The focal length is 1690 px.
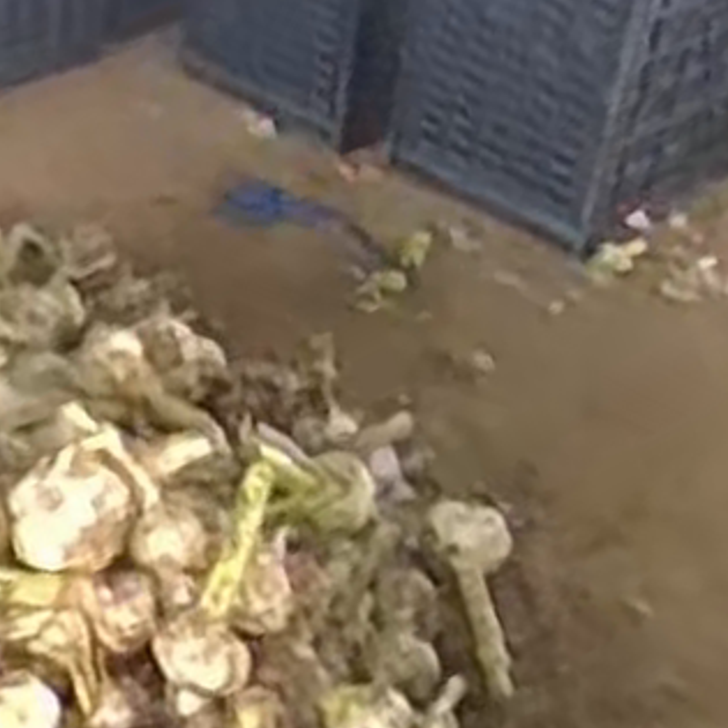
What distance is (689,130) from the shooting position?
5.448 feet

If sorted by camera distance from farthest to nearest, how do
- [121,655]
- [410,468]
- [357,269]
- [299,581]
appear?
[357,269]
[410,468]
[299,581]
[121,655]

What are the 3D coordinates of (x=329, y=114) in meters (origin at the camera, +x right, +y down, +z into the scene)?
(-0.035, -0.248, 1.685)

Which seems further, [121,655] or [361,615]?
[361,615]

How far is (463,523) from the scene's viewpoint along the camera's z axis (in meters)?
1.158

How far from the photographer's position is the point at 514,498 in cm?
126.4

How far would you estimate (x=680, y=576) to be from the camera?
121.1 cm

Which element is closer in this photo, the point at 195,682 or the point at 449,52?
the point at 195,682

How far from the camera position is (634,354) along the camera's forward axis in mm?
1492

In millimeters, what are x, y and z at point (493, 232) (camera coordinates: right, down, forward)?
(120, -123, 1595)

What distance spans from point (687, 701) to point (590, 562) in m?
0.112

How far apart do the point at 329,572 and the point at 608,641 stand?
223 mm

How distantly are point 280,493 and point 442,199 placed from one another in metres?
0.661

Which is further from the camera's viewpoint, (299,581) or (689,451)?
(689,451)

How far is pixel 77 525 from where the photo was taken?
33.61 inches

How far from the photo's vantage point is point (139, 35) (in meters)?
1.773

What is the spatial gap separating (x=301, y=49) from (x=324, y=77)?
36 mm

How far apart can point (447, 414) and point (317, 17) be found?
49.2 centimetres

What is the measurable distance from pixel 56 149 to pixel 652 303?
588mm

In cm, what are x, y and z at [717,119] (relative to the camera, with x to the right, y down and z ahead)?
(34.3, -23.9, 168.8)

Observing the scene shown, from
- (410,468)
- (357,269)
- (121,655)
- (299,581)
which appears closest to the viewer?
(121,655)

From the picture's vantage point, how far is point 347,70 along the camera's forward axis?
1640 millimetres

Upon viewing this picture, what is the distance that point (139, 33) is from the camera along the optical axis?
5.808ft
